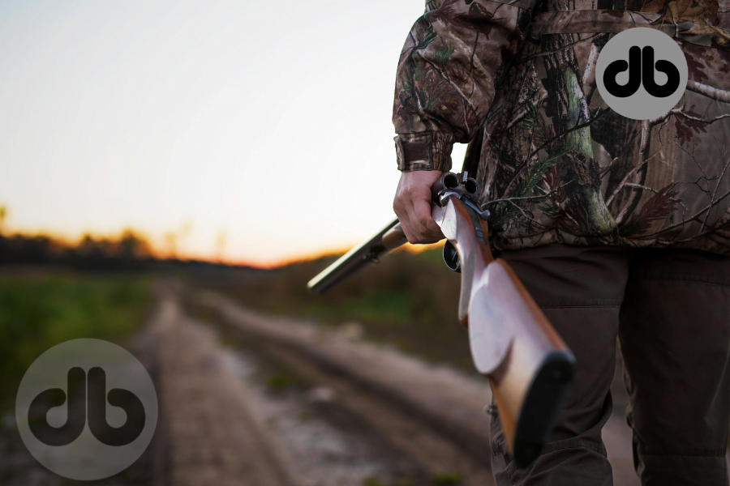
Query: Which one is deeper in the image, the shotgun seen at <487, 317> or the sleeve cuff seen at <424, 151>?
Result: The sleeve cuff, by depth.
